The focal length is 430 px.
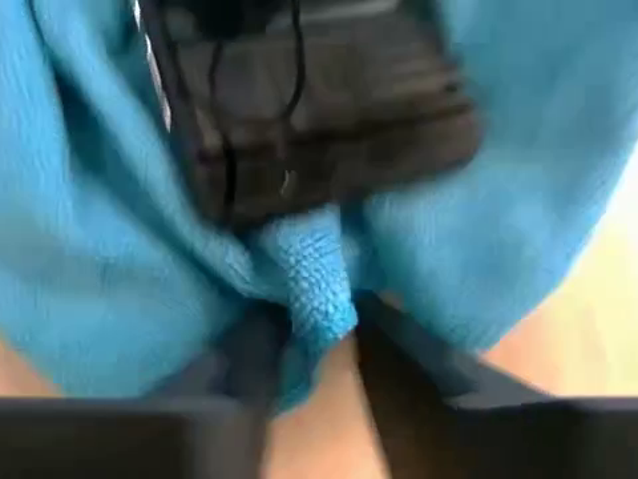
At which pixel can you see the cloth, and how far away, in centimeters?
(23, 200), 8.5 centimeters

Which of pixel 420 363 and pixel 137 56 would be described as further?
pixel 137 56

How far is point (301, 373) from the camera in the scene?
0.312ft

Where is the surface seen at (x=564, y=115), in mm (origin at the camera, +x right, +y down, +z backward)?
(58, -30, -108)

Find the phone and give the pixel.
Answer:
[314,92]

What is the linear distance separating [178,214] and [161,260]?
0.037 feet

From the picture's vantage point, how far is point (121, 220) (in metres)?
0.09

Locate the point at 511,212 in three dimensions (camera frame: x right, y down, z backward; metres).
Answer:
(0.044, -0.006, -0.104)

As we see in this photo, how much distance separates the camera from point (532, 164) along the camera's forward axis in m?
0.11

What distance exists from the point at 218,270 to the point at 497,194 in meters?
0.07

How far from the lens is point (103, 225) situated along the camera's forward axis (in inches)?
3.59

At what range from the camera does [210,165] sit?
3.40 inches

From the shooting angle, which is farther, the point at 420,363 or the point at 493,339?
the point at 493,339

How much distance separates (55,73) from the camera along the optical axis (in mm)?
90

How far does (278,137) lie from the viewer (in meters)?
0.09

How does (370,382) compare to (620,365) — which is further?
(620,365)

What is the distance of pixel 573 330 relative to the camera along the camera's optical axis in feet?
0.42
